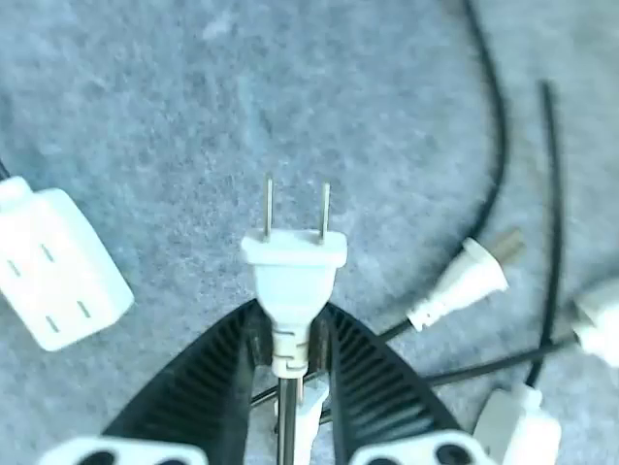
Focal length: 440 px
Camera distance of pixel (x=533, y=327) in inches? Use a full sentence.
=> Judging by eye, pixel (x=533, y=327) is 7.3 inches from the camera.
Pixel (x=572, y=336) and pixel (x=587, y=33): which of them is farther from the lens? Use a full sentence.
=> Of pixel (x=572, y=336) and pixel (x=587, y=33), the one sitting further away is pixel (x=572, y=336).
what depth is pixel (x=358, y=315) at
In inches, please. Use a full sentence.
=> Pixel (x=358, y=315) is at a depth of 7.0 inches.
Which one is less deep in the scene, pixel (x=362, y=109) or pixel (x=412, y=437)? Use a full sentence.
=> For pixel (x=362, y=109) versus pixel (x=412, y=437), closer to the camera is pixel (x=412, y=437).
I want to know how far pixel (x=587, y=87) is from pixel (x=412, y=437). In inches, please. Use a full sentence.
=> A string stretched from pixel (x=587, y=87) to pixel (x=412, y=437) would measure 5.9 inches.
Pixel (x=358, y=315) is how far from pixel (x=587, y=33) in inches? Use a full sentence.
=> The direct distance between pixel (x=587, y=33) and pixel (x=358, y=315) works out to 5.3 inches.
Work out how far pixel (x=587, y=87) is from the camera's viewpoint. In inches, please. Use a full sentence.
=> Looking through the camera, pixel (x=587, y=87) is about 6.4 inches away.
